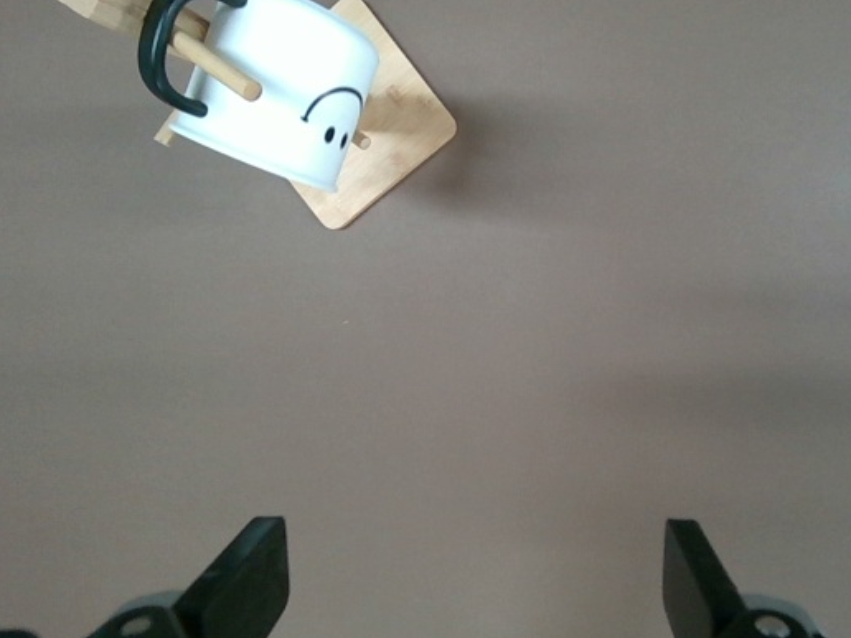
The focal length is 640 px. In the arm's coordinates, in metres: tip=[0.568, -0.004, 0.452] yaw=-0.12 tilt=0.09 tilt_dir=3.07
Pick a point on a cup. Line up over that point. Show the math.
Cup: at (271, 91)
Spot straight below the gripper: (549, 331)
Offset right in the picture: about -0.119 m
Offset up in the picture: about 0.156 m
Picture right, in the arm's axes = (cos(yaw), sin(yaw)) = (cos(-0.12), sin(-0.12)) = (0.993, -0.120)
Picture up, in the arm's axes = (-sin(yaw), cos(yaw)) = (0.120, 0.993)
Move = offset right * picture right + offset up * picture up = -0.119 * (0.993, -0.120) + 0.156 * (0.120, 0.993) = (-0.099, 0.169) m
Goal = tip + move = (0.568, -0.004) + (-0.099, 0.169) = (0.469, 0.165) m
Distance to move = sqrt((-0.099)^2 + 0.169^2) = 0.196 m
Lined up already (within 0.02 m)? 0.196 >= 0.02, so no
